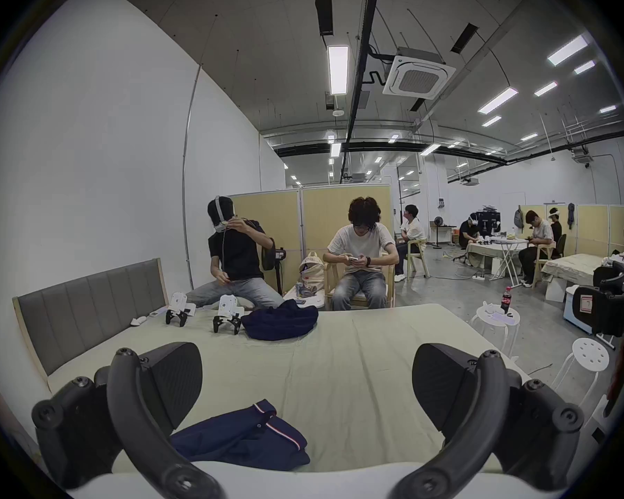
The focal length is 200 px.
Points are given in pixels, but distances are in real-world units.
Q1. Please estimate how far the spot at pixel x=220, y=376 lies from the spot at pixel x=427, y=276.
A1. 3.5 m

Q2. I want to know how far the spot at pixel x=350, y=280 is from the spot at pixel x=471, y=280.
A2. 2.7 m

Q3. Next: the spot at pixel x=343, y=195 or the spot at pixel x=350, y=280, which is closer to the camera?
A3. the spot at pixel x=350, y=280

